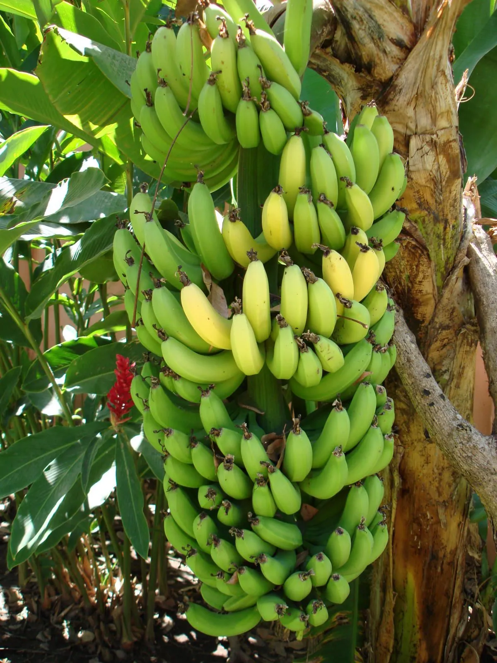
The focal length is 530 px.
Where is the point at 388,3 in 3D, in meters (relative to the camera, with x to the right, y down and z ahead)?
(0.26, -0.61, 0.99)

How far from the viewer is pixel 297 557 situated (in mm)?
820

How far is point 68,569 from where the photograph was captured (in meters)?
1.99

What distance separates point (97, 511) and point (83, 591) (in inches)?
11.0

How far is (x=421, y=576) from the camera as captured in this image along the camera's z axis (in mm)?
1200

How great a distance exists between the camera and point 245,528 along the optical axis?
82cm

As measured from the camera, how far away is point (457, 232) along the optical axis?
43.7 inches

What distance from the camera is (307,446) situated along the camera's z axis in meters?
0.78

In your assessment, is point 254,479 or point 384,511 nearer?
point 254,479

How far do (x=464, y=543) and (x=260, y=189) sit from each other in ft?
3.05

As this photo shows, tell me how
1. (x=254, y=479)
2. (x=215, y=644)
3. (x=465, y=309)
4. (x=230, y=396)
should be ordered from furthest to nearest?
(x=215, y=644), (x=465, y=309), (x=230, y=396), (x=254, y=479)

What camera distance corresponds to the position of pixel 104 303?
1.97 meters

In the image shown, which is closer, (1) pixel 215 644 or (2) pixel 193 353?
(2) pixel 193 353

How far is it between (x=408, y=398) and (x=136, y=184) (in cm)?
99

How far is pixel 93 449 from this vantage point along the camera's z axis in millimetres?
1269

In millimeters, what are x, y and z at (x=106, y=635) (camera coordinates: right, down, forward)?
(-511, 1091, 1906)

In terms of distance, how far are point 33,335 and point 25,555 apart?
0.75 meters

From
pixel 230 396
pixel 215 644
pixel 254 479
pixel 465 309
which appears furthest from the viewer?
pixel 215 644

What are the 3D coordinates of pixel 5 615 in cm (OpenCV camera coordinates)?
(-96, 113, 210)

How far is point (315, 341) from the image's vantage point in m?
0.76

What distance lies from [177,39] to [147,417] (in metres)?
0.60

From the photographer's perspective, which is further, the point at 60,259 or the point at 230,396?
the point at 60,259

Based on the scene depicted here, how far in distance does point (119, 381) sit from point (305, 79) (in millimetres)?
869
